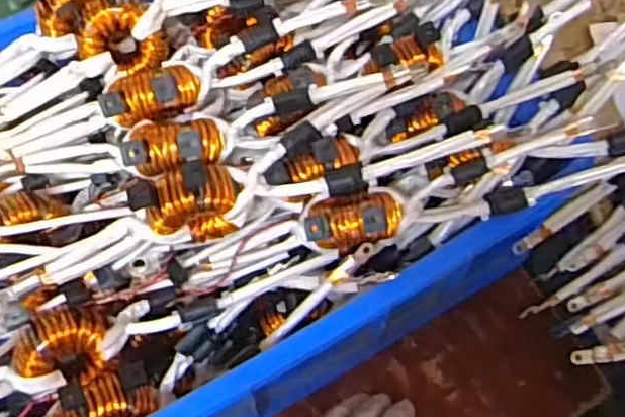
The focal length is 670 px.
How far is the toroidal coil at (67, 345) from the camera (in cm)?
54.4
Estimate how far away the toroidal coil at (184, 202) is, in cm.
53.5
